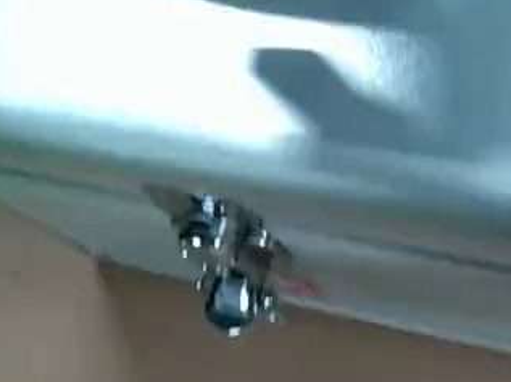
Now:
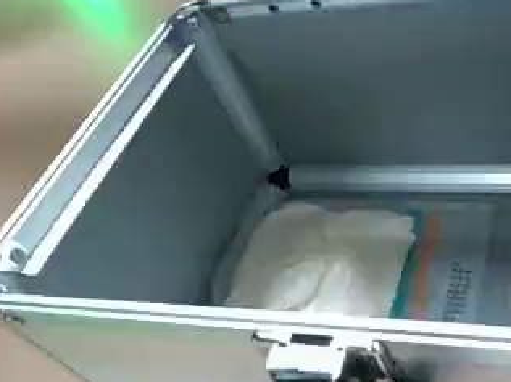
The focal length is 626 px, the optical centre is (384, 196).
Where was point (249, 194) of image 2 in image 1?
hidden
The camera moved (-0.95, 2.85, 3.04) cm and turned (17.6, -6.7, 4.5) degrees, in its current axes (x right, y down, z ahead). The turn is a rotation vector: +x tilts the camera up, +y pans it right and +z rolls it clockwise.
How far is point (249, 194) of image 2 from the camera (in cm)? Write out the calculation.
In image 1: hidden, so can't triangulate
Depth by eye ~ 32.8 cm
